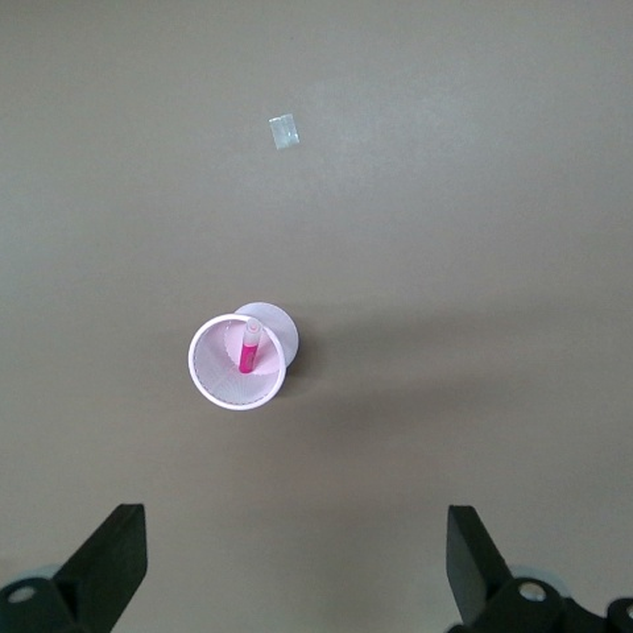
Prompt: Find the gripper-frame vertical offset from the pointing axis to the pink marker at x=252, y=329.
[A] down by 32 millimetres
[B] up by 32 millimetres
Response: B

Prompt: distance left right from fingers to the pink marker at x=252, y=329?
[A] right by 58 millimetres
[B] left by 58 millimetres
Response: B

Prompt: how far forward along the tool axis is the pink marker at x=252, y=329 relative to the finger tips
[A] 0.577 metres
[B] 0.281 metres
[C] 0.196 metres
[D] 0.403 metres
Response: B

